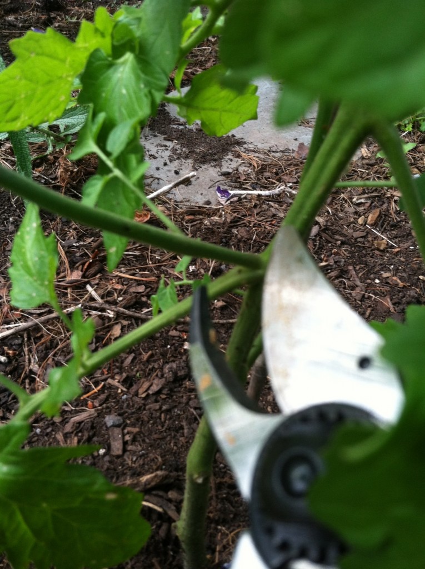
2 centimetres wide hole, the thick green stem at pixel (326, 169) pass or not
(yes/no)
Yes
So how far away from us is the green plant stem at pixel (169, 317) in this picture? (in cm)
Approximately 22.3 centimetres
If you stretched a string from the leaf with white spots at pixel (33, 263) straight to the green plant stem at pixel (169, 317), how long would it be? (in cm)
Approximately 6.2 centimetres
